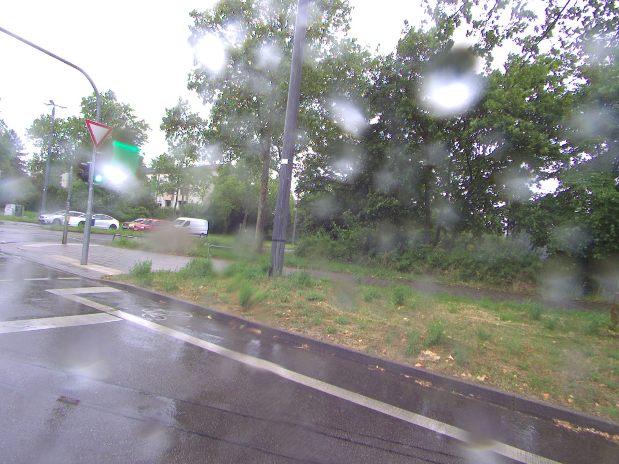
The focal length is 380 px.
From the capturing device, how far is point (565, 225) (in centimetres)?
1391

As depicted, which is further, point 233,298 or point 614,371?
point 233,298

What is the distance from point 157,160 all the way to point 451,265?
1765 inches

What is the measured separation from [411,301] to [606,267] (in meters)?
9.19

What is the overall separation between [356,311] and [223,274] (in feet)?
14.4

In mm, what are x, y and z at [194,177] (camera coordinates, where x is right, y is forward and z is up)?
(-15453, 50713, 7049)

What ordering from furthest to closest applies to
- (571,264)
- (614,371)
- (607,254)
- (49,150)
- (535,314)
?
(49,150) → (571,264) → (607,254) → (535,314) → (614,371)

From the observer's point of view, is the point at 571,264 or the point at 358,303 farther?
the point at 571,264

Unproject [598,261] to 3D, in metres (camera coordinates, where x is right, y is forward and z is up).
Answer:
(9.68, 13.18, -0.96)

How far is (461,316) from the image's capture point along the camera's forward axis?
7412mm

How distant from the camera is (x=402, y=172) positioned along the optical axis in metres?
17.2

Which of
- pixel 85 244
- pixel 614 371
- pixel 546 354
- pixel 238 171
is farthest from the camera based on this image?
pixel 238 171

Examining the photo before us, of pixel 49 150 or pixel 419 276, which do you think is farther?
pixel 49 150

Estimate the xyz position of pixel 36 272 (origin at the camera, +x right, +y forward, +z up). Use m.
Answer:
(-6.48, 8.80, -0.92)

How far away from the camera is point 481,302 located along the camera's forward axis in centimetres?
886

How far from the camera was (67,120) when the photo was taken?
38211 mm

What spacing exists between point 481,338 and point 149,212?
76.6m

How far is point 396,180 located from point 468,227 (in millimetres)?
3874

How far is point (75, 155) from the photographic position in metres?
42.4

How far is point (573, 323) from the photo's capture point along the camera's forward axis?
7.02 metres

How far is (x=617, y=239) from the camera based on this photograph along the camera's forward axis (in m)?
12.7

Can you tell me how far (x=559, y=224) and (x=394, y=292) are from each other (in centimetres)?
982

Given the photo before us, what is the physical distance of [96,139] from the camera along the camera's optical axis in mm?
10671
